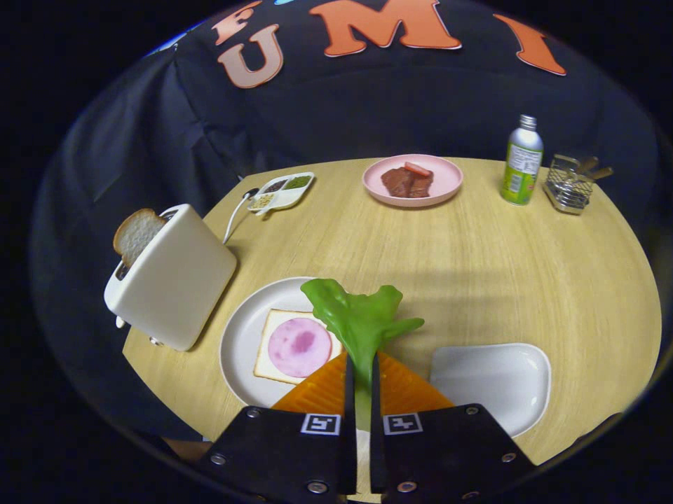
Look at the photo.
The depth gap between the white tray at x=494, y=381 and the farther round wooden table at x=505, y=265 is 0.091m.
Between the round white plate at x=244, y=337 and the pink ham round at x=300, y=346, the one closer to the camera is the pink ham round.
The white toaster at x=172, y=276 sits 0.273m from the camera.
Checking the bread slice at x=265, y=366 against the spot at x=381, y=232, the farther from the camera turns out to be the spot at x=381, y=232.
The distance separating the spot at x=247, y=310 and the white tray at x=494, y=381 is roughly 0.328m.
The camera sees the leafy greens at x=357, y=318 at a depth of 0.164m.
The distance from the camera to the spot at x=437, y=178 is 0.429m.
